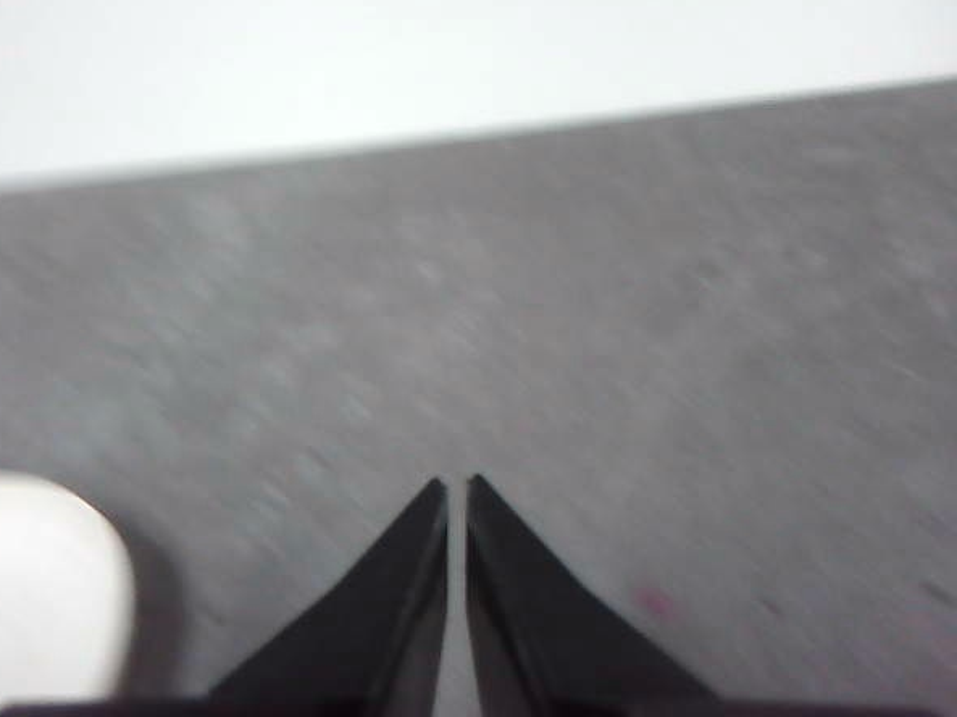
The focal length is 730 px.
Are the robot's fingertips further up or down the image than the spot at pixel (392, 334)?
Down.
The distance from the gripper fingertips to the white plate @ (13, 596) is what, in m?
About 0.248 meters.
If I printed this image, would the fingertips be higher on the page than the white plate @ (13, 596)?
Yes.
